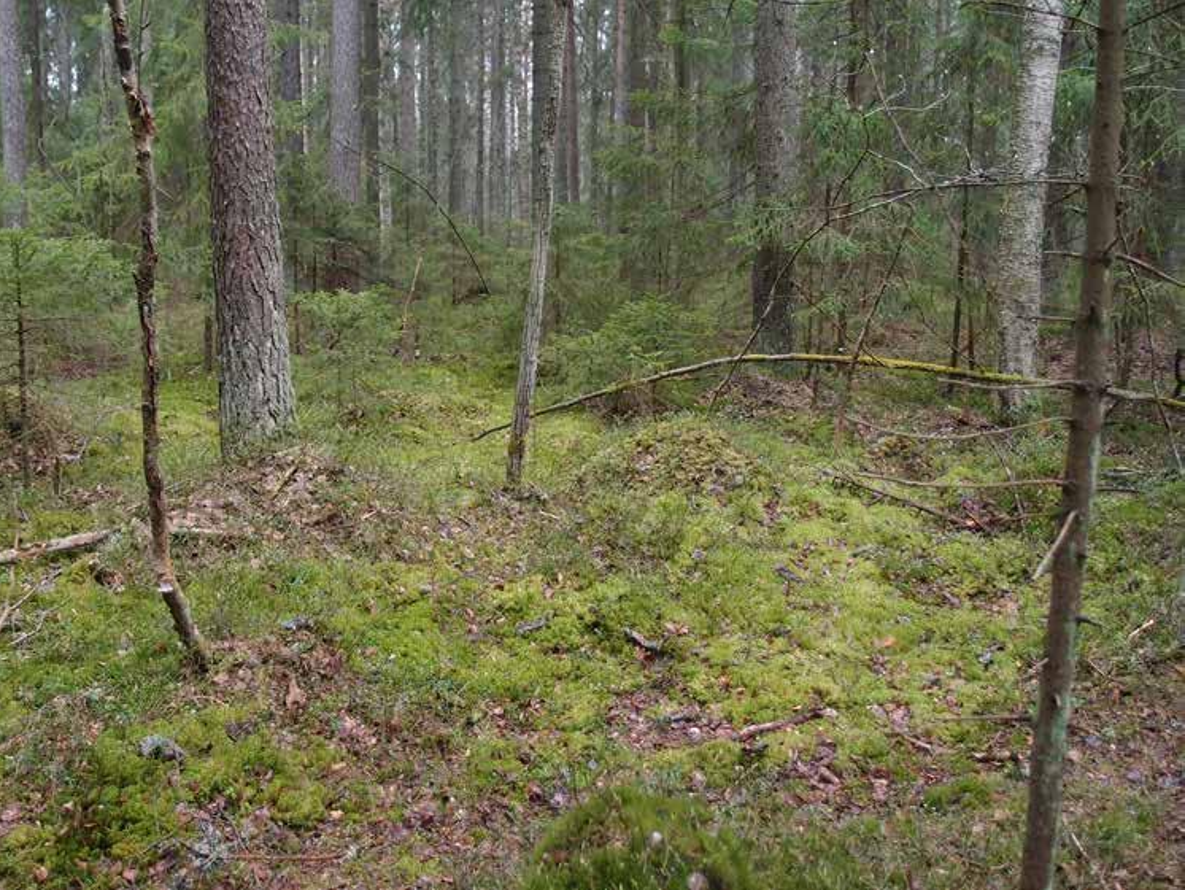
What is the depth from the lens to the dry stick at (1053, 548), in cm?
237.5
